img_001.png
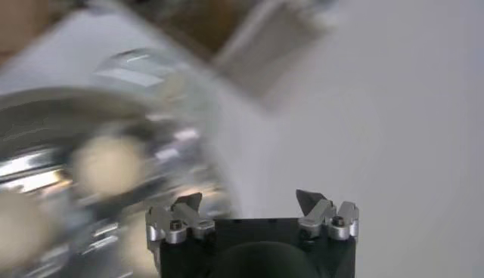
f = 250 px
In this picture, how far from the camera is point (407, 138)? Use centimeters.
40.8
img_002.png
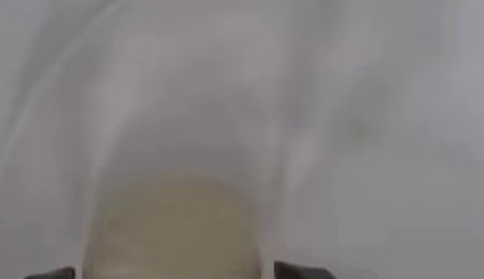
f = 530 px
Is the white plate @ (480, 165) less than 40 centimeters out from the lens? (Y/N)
Y.
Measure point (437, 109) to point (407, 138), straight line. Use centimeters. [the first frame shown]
6.4
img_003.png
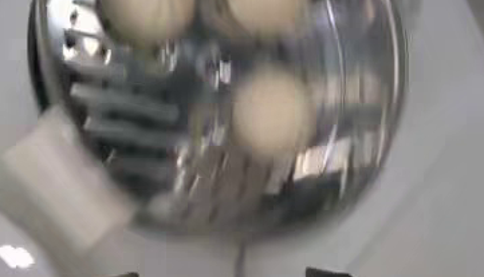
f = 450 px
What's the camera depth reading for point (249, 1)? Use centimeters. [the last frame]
37.9
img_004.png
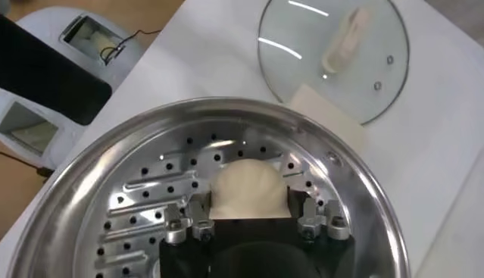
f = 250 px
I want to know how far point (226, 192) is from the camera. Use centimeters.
23.6
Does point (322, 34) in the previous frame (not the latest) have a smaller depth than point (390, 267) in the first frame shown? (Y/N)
N.
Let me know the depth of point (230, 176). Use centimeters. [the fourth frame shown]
23.9
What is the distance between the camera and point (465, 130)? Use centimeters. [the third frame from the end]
27.4
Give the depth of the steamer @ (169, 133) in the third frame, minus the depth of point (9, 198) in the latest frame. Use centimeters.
-73.4
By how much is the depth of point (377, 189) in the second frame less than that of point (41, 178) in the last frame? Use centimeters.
83.0
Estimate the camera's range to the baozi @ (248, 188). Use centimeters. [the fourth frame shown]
23.5
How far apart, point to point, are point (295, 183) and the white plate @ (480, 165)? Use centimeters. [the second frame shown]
9.0
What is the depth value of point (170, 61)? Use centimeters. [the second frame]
24.1
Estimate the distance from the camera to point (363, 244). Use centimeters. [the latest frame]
22.0
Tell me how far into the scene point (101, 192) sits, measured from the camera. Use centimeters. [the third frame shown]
28.4
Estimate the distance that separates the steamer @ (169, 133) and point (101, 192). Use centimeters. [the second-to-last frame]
9.1
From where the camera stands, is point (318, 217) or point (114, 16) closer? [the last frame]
point (318, 217)
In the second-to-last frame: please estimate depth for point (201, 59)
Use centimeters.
37.2
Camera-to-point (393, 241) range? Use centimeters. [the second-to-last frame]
62.5
